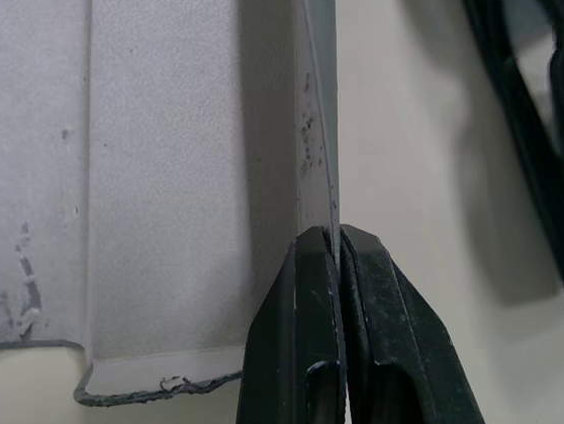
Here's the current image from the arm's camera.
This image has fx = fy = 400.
camera depth of point (x=494, y=282) - 10.4 cm
Euclidean point (x=420, y=87)–point (x=359, y=297) - 7.1 cm
point (x=216, y=30) distance to camera - 11.3 cm
point (x=56, y=74) depth - 11.0 cm
sensor-to-point (x=316, y=97) distance - 10.1 cm
